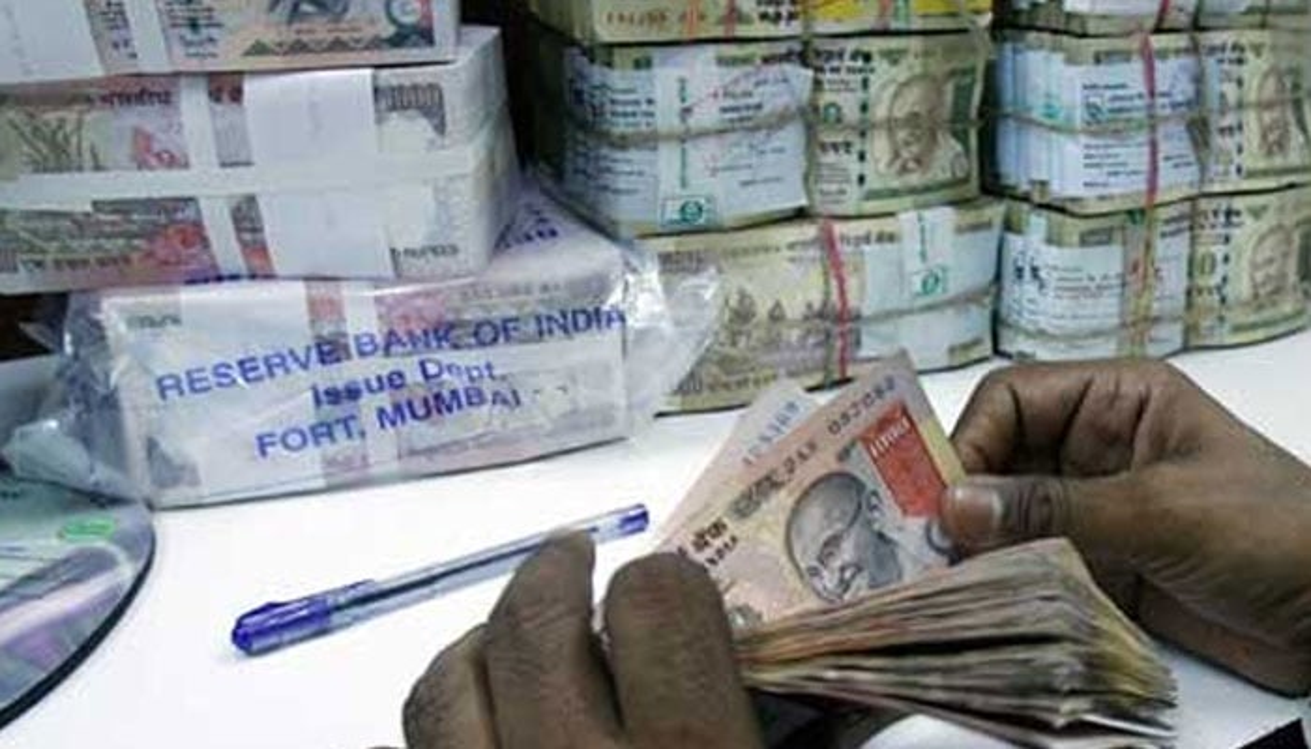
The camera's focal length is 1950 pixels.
**What size is the blue ballpoint pen along its longest edge? Round it.**
5 in

**How far away from the viewer does the blue ballpoint pen sit? Round it.**
24 in

